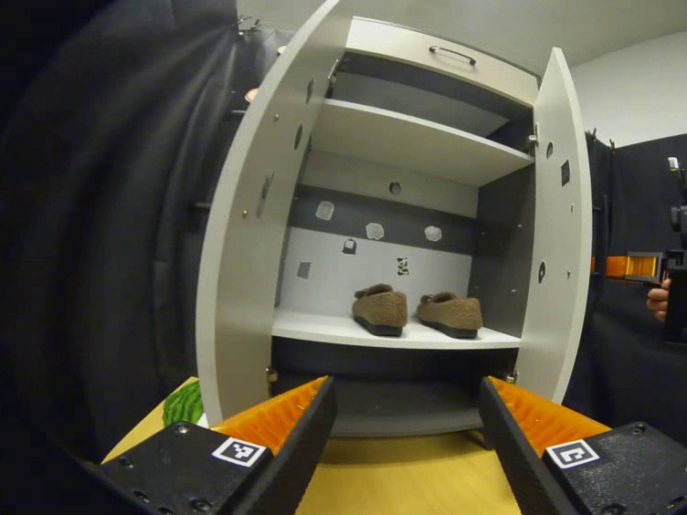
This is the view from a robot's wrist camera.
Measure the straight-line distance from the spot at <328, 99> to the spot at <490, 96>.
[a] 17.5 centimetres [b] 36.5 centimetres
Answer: b
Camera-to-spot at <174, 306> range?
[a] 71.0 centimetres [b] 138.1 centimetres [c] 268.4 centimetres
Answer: a
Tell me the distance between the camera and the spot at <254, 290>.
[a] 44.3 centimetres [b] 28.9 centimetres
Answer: b
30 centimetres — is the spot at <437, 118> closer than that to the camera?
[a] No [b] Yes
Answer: a
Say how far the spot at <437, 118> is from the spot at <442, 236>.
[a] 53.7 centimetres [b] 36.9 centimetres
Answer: b
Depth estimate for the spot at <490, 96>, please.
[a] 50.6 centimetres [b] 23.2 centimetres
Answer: a
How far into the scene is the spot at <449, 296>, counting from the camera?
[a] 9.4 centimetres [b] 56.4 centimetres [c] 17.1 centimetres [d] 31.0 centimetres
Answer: b
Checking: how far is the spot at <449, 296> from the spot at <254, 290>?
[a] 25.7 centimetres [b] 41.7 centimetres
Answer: b
